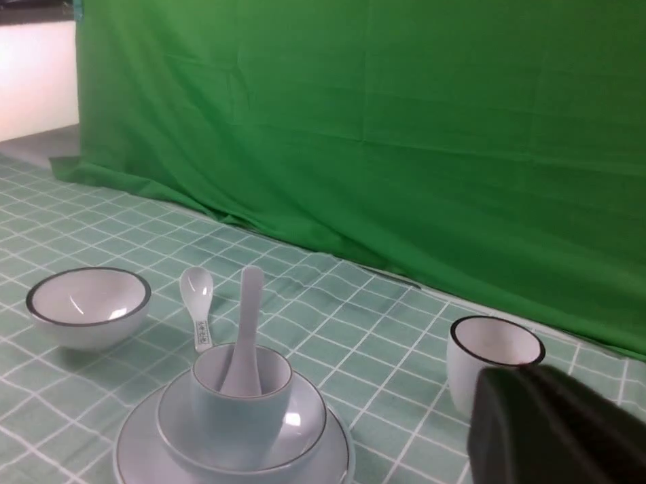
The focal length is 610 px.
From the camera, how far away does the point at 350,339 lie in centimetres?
64.2

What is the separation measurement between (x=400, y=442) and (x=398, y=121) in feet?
1.21

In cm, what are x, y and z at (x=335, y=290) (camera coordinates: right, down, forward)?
(1.5, 5.8, 72.9)

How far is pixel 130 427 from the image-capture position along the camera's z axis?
469mm

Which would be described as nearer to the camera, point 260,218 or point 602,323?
point 602,323

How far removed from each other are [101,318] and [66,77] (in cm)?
185.0

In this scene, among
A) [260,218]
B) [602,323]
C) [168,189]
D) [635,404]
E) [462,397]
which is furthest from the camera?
[168,189]

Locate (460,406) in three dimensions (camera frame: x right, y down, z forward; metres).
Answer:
(0.121, 0.146, 0.549)

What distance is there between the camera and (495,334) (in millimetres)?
549

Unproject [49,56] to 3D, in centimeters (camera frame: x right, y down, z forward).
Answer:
(-94.4, -64.3, 210.5)

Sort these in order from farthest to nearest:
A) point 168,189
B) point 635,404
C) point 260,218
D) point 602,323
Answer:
point 168,189
point 260,218
point 602,323
point 635,404

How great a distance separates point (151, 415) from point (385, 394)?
0.695ft

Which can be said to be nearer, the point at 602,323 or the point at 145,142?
the point at 602,323

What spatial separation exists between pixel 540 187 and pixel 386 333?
222mm

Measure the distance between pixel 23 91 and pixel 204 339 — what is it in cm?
174.3

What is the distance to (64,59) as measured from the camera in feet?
7.11

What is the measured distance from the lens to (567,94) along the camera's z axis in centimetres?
61.6

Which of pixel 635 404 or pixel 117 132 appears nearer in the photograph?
pixel 635 404

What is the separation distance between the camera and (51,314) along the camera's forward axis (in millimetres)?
568

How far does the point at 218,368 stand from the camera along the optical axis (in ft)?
1.48

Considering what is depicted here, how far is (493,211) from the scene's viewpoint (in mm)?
695

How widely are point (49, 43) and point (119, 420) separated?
196.7 cm

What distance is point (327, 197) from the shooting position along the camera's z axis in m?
0.80
